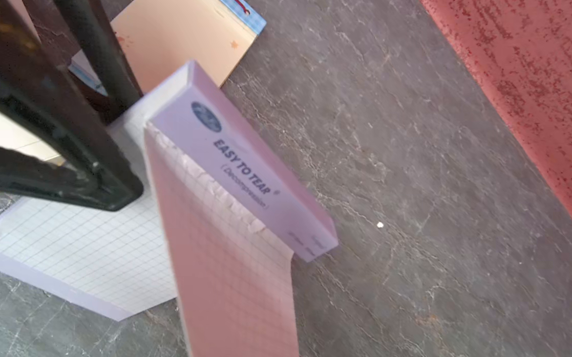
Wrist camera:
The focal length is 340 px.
<question>Does the camera see the surface at 347,77 from a shorter distance than the surface at 90,54? Answer yes or no.</question>
<answer>No</answer>
<question>depth of the surface at 544,258
Measure in centimeters. Tell me briefly.</question>
<answer>The depth of the surface at 544,258 is 47 cm.</answer>
<question>How far into the scene is the surface at 160,149, counting from the camera? Measure in centimeters. Tell me briefly.</question>
<answer>Looking through the camera, the surface at 160,149 is about 9 cm away.</answer>
<question>Please report the distance between the lens and the surface at 391,154. Measure in centimeters. Tell me briefly.</question>
<answer>The surface at 391,154 sits 38 cm from the camera.</answer>
